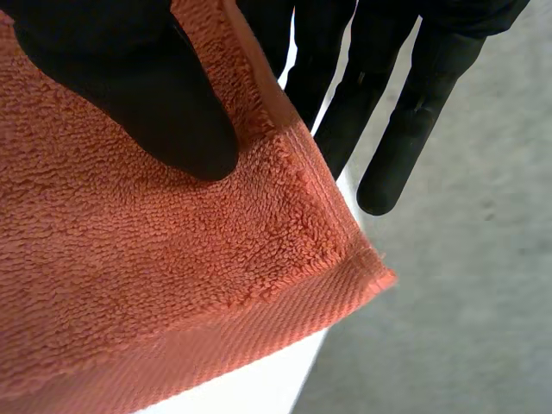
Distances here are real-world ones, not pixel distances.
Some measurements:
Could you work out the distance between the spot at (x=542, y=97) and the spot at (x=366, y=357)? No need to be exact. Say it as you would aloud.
fifty-eight centimetres
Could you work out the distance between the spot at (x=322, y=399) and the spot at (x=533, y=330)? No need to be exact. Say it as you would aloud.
forty-nine centimetres
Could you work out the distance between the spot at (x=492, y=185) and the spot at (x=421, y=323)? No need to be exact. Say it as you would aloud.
twenty-nine centimetres
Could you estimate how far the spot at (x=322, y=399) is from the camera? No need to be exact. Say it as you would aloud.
eighty-four centimetres
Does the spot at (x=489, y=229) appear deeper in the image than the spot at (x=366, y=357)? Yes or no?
no
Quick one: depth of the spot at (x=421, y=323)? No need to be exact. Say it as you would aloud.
sixty-six centimetres
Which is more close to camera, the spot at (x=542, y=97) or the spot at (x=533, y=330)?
the spot at (x=542, y=97)
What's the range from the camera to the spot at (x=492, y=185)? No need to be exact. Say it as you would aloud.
fifty-three centimetres
